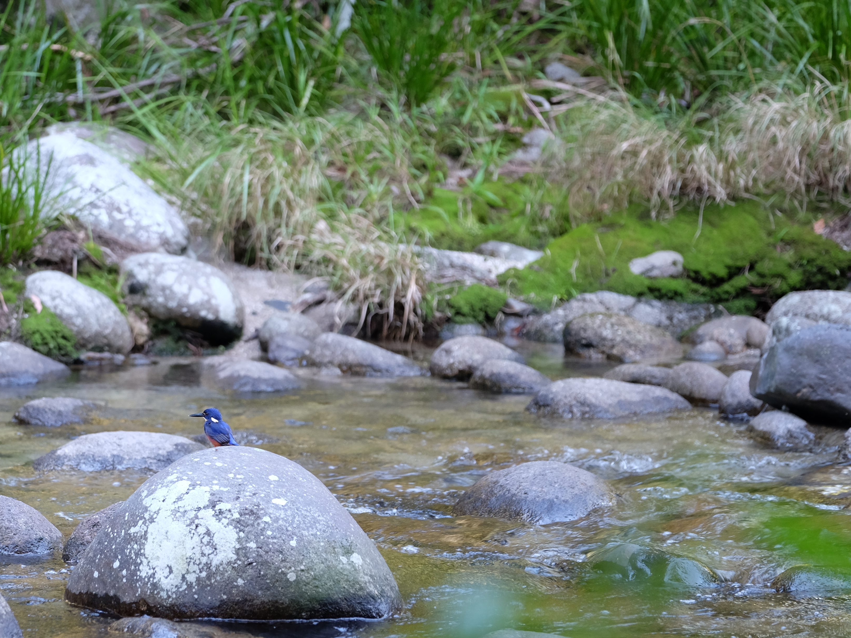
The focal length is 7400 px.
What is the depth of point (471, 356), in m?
23.483
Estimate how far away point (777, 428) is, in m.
22.735
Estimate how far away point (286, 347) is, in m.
24.642
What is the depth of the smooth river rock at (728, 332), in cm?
2540.0
